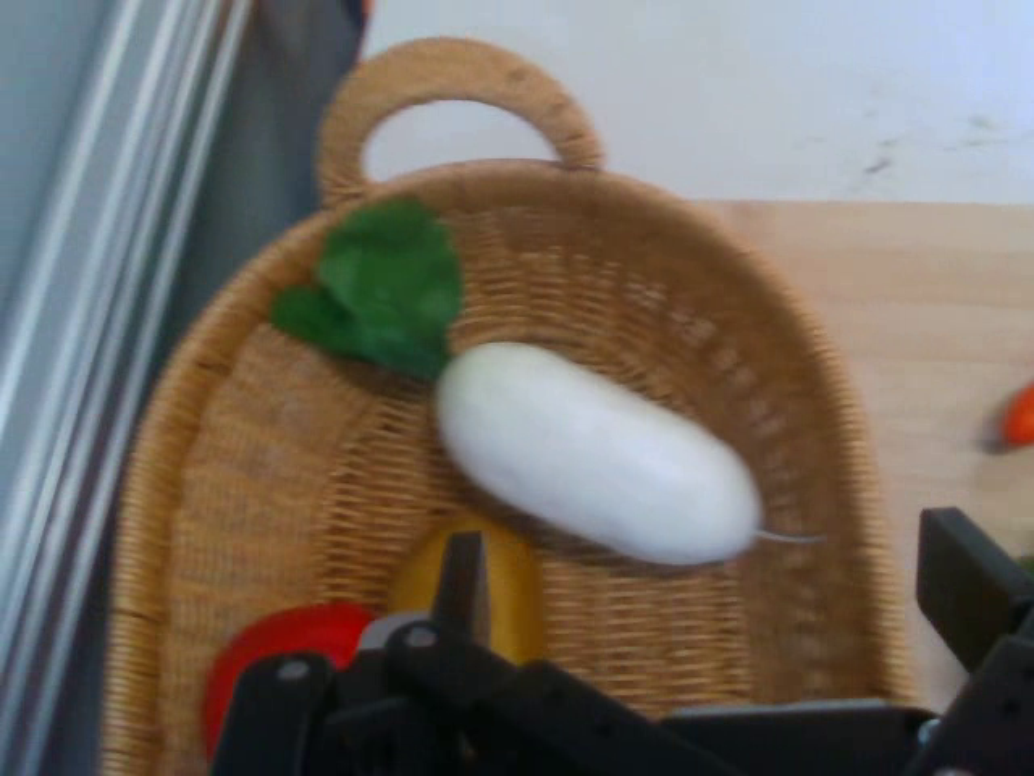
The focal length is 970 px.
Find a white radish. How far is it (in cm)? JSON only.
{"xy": [561, 443], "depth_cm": 34.7}
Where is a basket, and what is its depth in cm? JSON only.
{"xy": [288, 476], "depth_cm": 41.2}
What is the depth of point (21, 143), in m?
0.58
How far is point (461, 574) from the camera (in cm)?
15.6
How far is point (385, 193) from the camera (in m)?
0.38
